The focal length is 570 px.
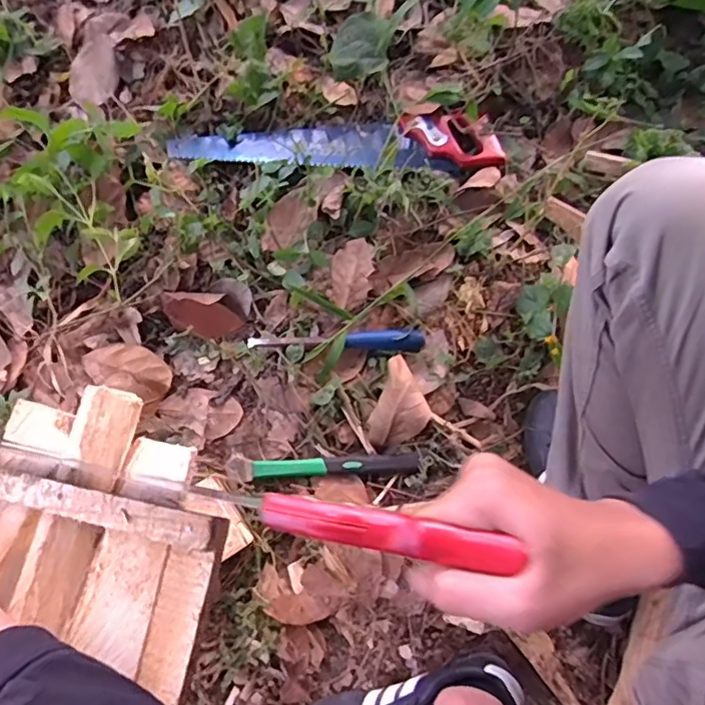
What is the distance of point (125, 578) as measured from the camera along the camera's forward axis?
0.41 m

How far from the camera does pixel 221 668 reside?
67.3cm

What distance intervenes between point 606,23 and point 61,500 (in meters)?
0.91

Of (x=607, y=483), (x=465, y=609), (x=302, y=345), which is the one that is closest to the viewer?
(x=465, y=609)

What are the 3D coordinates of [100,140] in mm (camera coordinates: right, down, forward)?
(-324, -272, 737)

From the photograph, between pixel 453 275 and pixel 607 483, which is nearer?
pixel 607 483

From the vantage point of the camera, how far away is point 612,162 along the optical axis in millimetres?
798

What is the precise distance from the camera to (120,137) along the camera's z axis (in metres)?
0.74

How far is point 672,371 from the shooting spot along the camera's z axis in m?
0.43

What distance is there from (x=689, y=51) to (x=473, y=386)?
59.9 cm

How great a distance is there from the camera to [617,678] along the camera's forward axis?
662 millimetres

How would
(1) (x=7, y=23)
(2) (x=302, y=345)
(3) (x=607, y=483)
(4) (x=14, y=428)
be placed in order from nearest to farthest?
(4) (x=14, y=428) → (3) (x=607, y=483) → (2) (x=302, y=345) → (1) (x=7, y=23)

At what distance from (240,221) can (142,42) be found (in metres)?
0.33

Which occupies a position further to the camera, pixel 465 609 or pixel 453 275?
pixel 453 275

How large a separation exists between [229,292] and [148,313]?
0.365ft

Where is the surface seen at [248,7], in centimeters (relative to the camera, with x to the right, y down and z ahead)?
(-15.8, -52.6, 87.4)

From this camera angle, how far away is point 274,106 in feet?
2.69

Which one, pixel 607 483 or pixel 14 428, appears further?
pixel 607 483

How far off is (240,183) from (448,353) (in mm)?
369

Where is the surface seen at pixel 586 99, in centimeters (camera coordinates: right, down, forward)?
(31.9, -34.5, 78.3)

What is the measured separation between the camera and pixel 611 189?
17.39 inches

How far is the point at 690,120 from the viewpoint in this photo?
2.703 feet

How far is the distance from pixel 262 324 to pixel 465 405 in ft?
0.94
